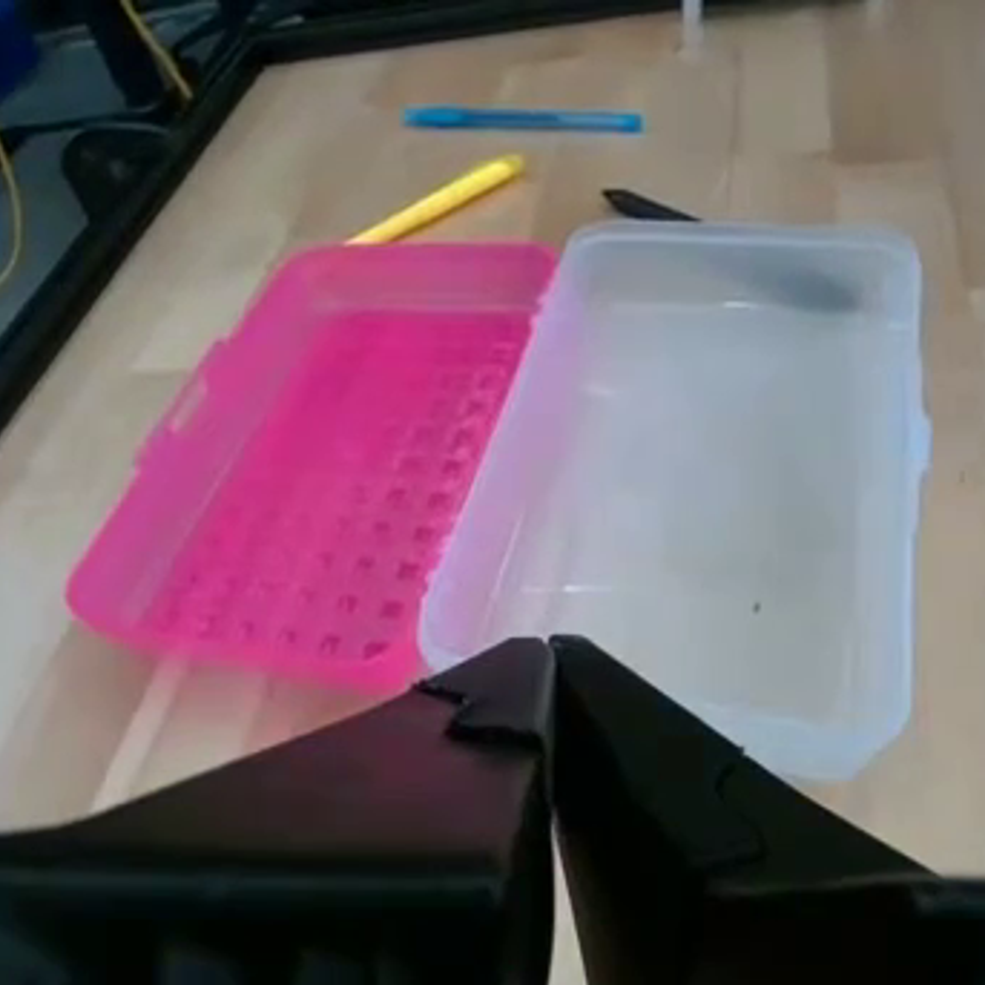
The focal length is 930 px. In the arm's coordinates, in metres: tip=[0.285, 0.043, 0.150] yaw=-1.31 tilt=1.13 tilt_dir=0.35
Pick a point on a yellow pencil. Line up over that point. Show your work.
Yellow pencil: pixel (495, 173)
Where the gripper would land: below the picture
Offset right in the picture ≈ -0.005 m
Offset up in the picture ≈ 0.419 m
Picture right, in the arm's axes = (cos(yaw), sin(yaw)) = (cos(-1.31), sin(-1.31)) = (0.258, -0.966)
Picture up, in the arm's axes = (-sin(yaw), cos(yaw)) = (0.966, 0.258)
Move = offset right * picture right + offset up * picture up = -0.005 * (0.258, -0.966) + 0.419 * (0.966, 0.258) = (0.403, 0.113) m
Goal = tip + move = (0.285, 0.043) + (0.403, 0.113) = (0.688, 0.156) m
Length of the move = sqrt(0.403^2 + 0.113^2) = 0.419 m
Lined up to begin with (within 0.02 m)? 0.419 >= 0.02, so no
